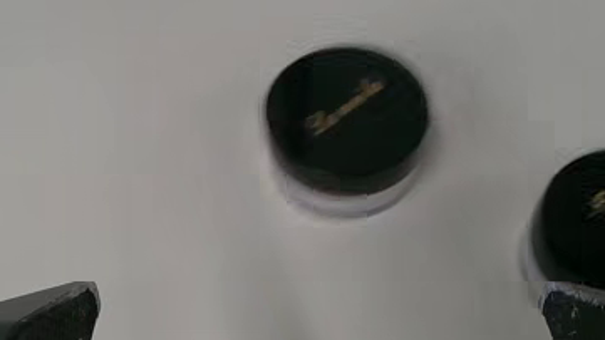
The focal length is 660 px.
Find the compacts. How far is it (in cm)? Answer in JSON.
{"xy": [344, 123], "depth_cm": 20.3}
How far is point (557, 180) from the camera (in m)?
0.186
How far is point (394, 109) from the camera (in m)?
0.204
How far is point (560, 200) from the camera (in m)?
0.182
